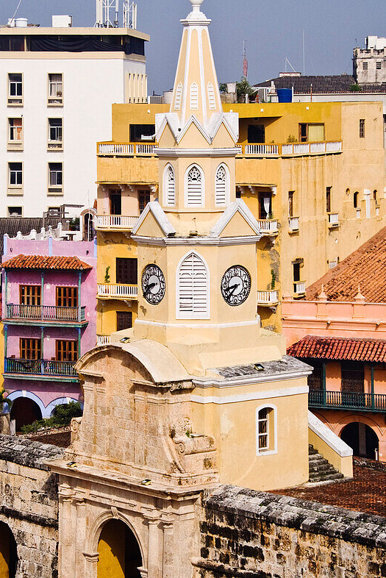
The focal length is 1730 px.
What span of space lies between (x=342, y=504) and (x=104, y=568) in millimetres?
8720

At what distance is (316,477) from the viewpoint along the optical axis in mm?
58922

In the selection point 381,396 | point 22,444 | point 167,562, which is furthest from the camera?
point 381,396

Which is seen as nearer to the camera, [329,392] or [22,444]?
[22,444]

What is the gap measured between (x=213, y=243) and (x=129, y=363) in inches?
189

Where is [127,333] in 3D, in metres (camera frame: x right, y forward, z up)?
(-2.24, 59.03, -1.52)

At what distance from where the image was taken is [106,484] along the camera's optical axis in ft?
184

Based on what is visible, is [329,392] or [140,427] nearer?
[140,427]

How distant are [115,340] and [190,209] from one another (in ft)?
16.9

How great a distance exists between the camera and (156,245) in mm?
57032

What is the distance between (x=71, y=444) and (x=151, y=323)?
16.2ft

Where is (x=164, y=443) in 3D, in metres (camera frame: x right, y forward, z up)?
(-0.90, 54.03, -4.82)

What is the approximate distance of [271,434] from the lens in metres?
56.5

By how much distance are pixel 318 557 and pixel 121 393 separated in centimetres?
968

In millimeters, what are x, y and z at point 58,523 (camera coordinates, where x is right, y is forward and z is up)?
(-4623, 59219, -8045)

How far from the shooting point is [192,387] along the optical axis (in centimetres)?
5473

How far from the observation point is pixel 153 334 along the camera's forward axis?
5719 cm

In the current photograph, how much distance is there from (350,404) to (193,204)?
2278 centimetres

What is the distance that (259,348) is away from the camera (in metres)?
57.3

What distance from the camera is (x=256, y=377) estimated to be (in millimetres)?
55474

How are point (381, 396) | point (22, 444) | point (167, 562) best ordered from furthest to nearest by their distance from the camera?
1. point (381, 396)
2. point (22, 444)
3. point (167, 562)

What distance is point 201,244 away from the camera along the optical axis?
5636cm

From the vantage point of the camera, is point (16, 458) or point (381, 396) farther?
point (381, 396)
